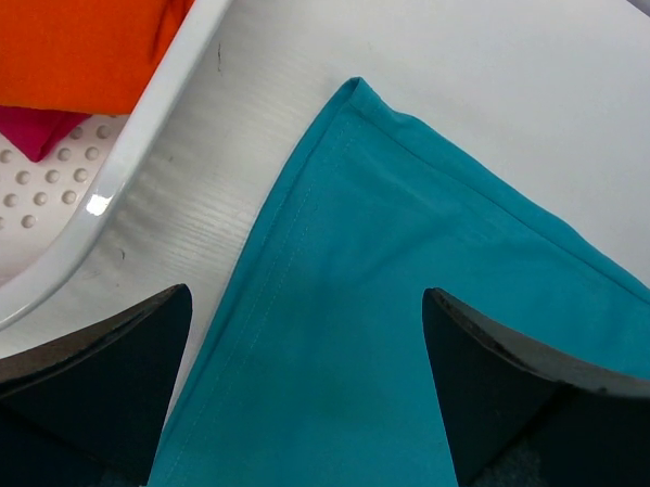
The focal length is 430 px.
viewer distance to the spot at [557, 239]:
10.9 inches.
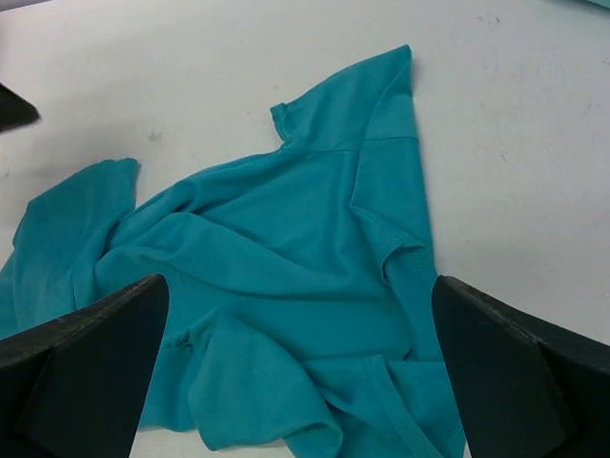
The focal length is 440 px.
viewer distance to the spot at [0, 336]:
16.1 inches.
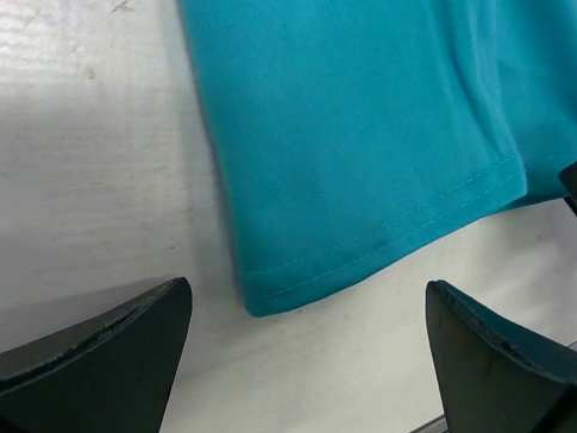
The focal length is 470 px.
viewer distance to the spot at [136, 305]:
4.7 inches.
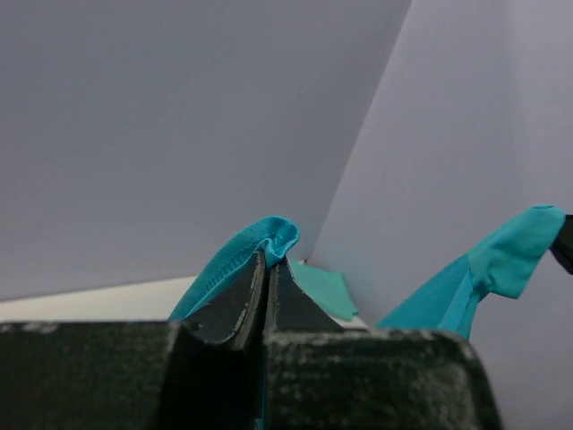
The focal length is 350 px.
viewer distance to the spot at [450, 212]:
35.1 inches.
